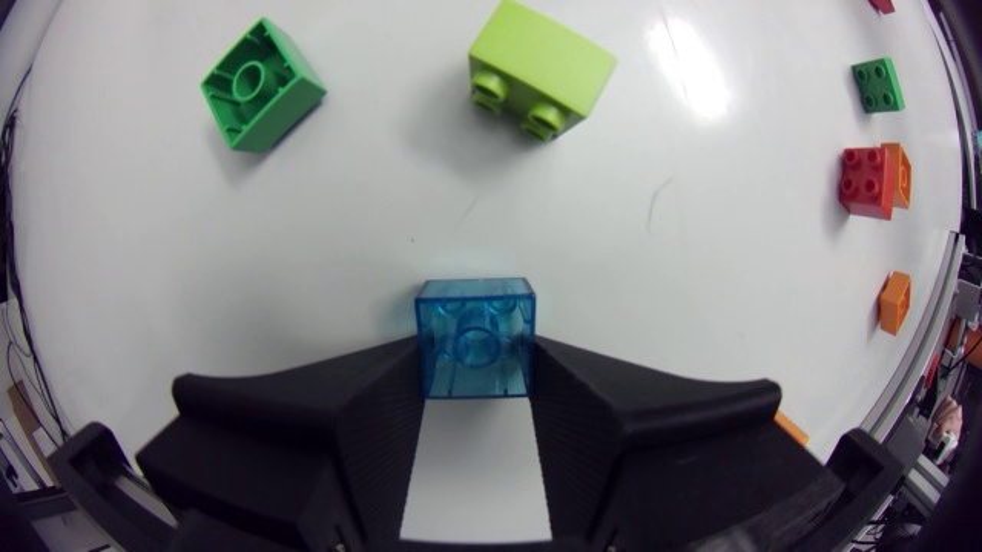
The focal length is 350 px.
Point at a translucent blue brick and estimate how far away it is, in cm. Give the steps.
Location: (476, 313)
Endpoints: (420, 340), (533, 336)
Span in the image = √((533 − 420)² + (340 − 336)²) = 113 px
True span ≈ 3.0 cm
Depth = focal length × true span ÷ span in the image = 350 × 3.0 ÷ 113 = 9.3 cm
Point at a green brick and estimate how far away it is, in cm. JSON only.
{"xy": [261, 86], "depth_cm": 8.1}
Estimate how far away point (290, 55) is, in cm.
7.8
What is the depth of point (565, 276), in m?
0.111
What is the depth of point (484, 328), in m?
0.086
